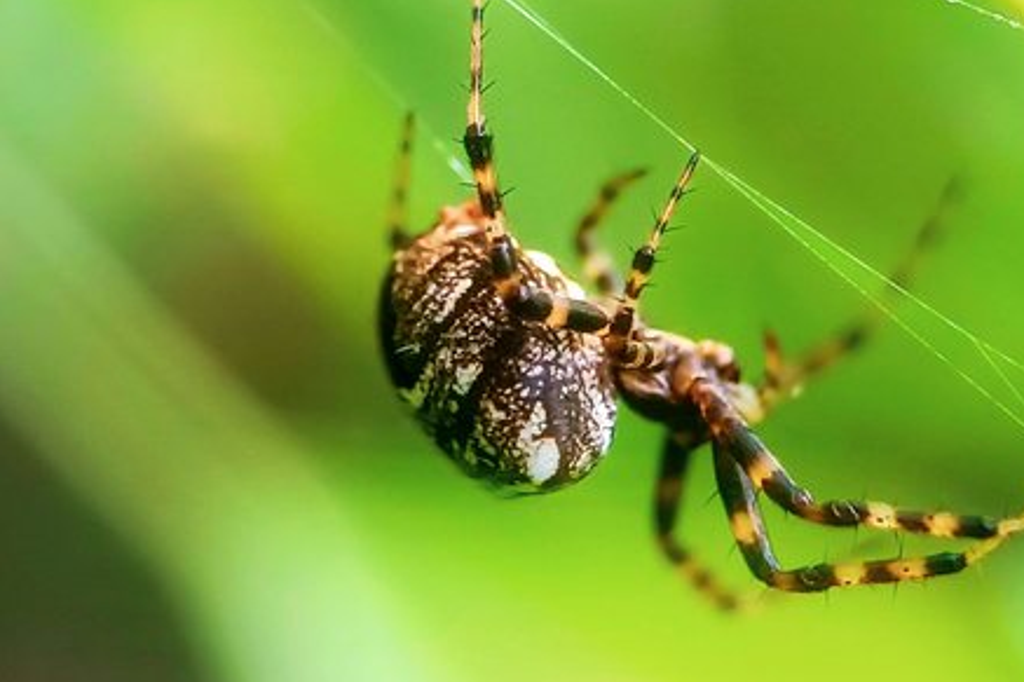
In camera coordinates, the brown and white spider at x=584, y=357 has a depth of 6.8cm.
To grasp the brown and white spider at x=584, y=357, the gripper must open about 0.9cm.
